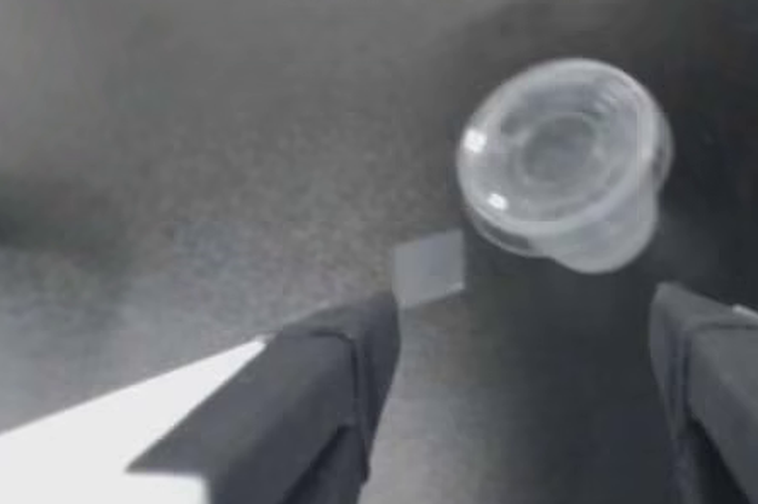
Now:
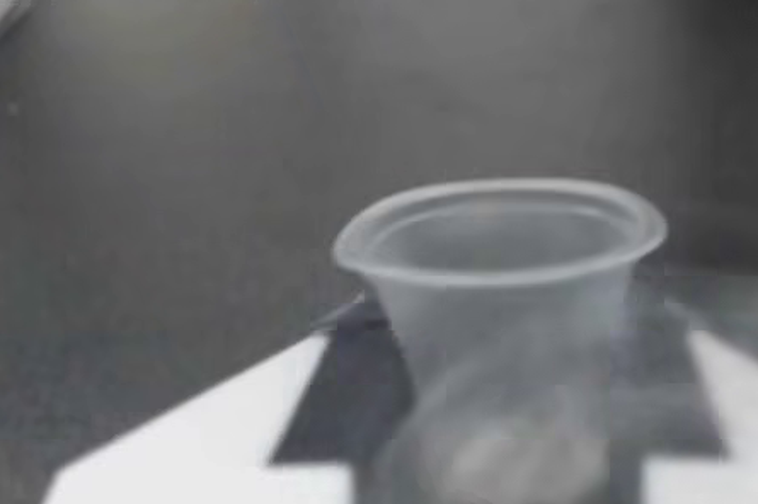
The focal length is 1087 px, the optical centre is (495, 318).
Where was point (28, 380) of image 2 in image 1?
[109, 86]
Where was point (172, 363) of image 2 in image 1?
[214, 37]
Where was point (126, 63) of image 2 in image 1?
out of view
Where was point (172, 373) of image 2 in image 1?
[217, 44]
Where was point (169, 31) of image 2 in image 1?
out of view
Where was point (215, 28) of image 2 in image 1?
out of view
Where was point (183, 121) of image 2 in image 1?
out of view
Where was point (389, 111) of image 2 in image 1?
out of view
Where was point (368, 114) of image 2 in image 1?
out of view
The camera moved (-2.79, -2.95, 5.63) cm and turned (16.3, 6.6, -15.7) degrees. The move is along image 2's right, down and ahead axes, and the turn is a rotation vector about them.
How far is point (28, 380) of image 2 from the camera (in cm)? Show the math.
In image 1: (109, 86)
Lens distortion: small
With the camera's turn undone = (109, 86) rotated by (-16.3, -6.6, 15.7) degrees = (15, 278)
Disparity in y = 278 − 380 = -102 px
Pixels from centre = 278 − 318 = -40 px
Depth = (focal length × move down − pixels from centre × move ahead) ÷ disparity = (1087 × (-2.95) − (-40) × 5.63) ÷ (-102) = (-3206.65 − (-225.2)) ÷ (-102) = -2981.45 ÷ (-102) = 29.2 cm
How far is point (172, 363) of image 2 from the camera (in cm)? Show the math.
In image 1: (214, 37)
Lens distortion: small
With the camera's turn undone = (214, 37) rotated by (-16.3, -6.6, 15.7) degrees = (137, 263)
Disparity in y = 263 − 363 = -100 px
Pixels from centre = 263 − 318 = -55 px
Depth = (focal length × move down − pixels from centre × move ahead) ÷ disparity = (1087 × (-2.95) − (-55) × 5.63) ÷ (-100) = (-3206.65 − (-309.65)) ÷ (-100) = -2897 ÷ (-100) = 29.0 cm
